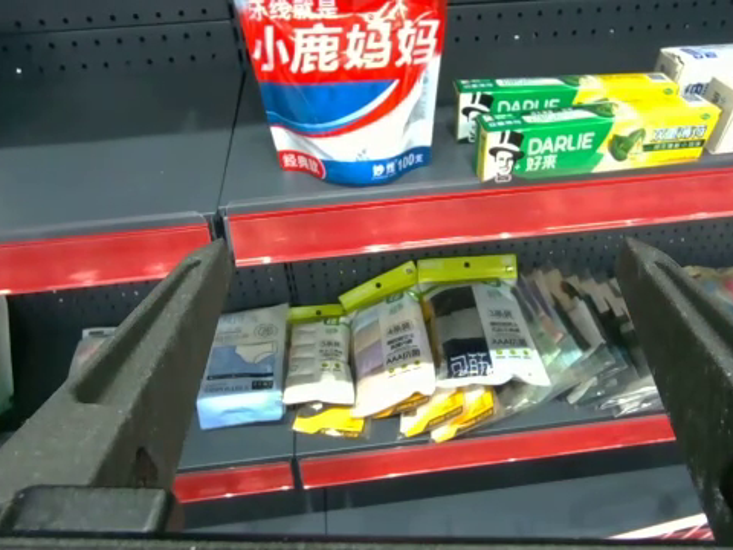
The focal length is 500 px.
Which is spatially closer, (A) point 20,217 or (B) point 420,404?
(A) point 20,217

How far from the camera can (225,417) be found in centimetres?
71.1

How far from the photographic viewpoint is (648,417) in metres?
0.733

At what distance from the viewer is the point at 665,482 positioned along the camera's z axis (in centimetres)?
106.2

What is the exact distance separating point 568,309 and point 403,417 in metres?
0.321

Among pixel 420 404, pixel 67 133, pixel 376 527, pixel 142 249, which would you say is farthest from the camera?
pixel 376 527

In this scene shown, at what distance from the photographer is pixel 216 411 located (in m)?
0.707

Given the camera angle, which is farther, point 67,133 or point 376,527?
point 376,527

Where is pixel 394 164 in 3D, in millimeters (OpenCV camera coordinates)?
(22, -85, 394)

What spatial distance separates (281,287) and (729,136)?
2.007ft

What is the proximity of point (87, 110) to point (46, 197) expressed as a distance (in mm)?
162

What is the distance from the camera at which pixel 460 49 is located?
0.610 metres

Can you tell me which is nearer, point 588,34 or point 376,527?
point 588,34

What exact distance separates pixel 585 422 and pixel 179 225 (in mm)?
614

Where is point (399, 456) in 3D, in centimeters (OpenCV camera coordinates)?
(4.5, 24.8, 69.8)

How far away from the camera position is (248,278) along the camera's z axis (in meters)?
0.803

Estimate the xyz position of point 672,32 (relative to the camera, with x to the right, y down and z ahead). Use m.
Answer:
(0.383, -0.303, 0.628)

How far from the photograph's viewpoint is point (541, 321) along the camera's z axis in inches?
30.53

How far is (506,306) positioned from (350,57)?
0.485m

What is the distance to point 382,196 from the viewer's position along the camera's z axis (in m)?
0.388

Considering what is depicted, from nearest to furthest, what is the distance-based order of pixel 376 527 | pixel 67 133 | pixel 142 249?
pixel 142 249 → pixel 67 133 → pixel 376 527

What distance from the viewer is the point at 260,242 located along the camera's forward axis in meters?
0.387

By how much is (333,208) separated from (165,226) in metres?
0.126
